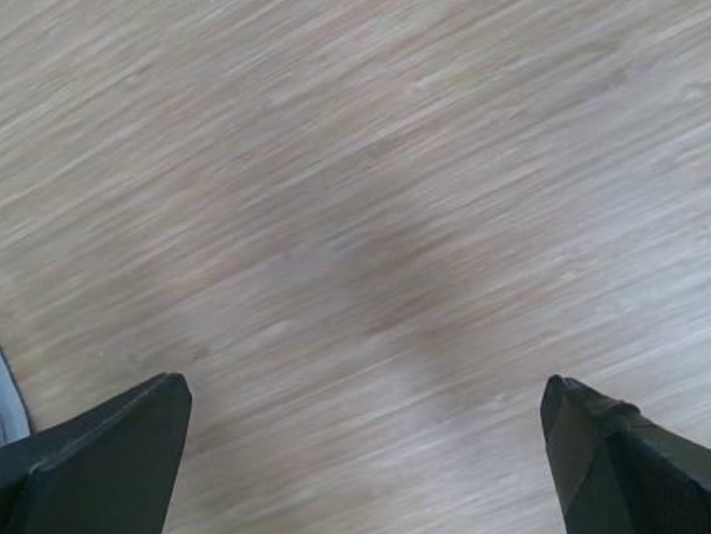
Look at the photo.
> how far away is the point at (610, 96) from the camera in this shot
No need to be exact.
259mm.
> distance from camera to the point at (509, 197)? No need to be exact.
268mm.
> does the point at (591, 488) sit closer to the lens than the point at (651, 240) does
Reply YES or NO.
YES.
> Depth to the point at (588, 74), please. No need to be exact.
260mm.
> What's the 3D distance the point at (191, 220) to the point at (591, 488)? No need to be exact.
224mm.
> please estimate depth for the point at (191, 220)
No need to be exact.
295mm.
